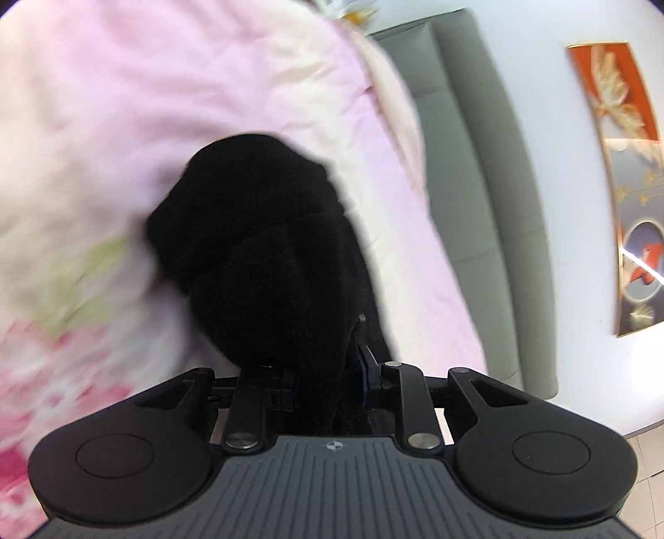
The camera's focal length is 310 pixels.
**I want the one farther from the camera, the spot at pixel x=184, y=79 or the spot at pixel x=497, y=355.**
spot at pixel x=497, y=355

**am i right that the spot at pixel x=589, y=282 is further from camera than the spot at pixel x=115, y=440
Reply YES or NO.**
YES

**What depth would a depth sensor at the camera report for the spot at pixel x=155, y=103 (cm)? Round it. Just the number.**
16

**between the spot at pixel x=346, y=113 and the spot at pixel x=537, y=366 which is further from camera**
spot at pixel x=537, y=366

**How far apart are the spot at pixel x=589, y=282 and the spot at pixel x=497, y=355 in real space, point to point (cm)? Round it. Just the number.**
62

**Next, the distance between the spot at pixel x=115, y=440 and the spot at pixel x=184, y=79. Measure in cm. Round it. Just the number.**
24

